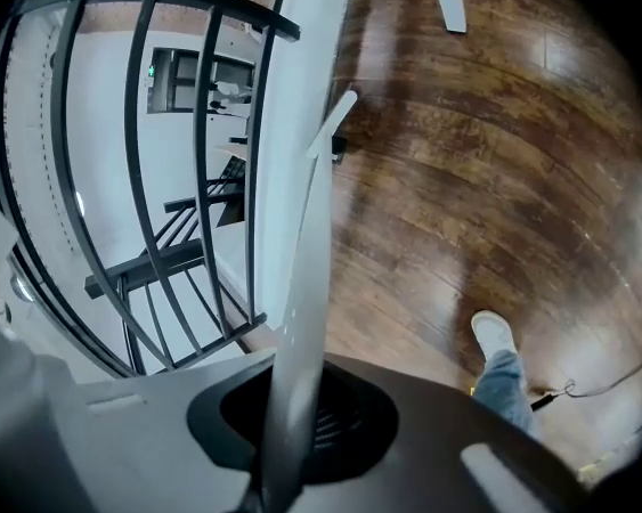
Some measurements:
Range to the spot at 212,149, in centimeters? 373.2 centimeters
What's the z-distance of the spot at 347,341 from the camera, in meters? 0.816 meters
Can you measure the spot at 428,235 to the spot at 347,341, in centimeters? 62.5 centimeters
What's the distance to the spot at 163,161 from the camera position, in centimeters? 291.7 centimeters
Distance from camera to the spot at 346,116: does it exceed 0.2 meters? yes
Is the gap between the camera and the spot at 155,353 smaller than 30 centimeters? no
